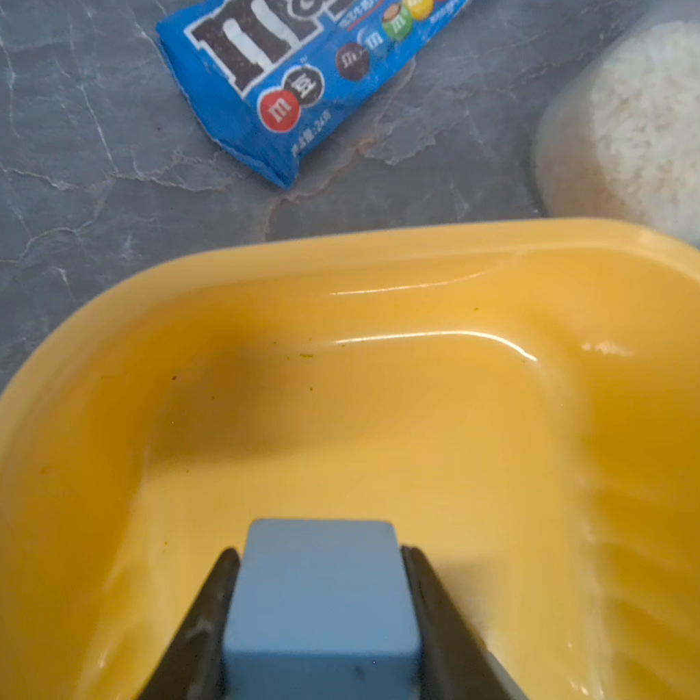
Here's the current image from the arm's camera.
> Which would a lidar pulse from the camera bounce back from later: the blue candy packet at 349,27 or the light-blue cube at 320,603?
the blue candy packet
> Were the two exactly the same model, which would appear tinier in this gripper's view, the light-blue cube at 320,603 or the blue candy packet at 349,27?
the blue candy packet
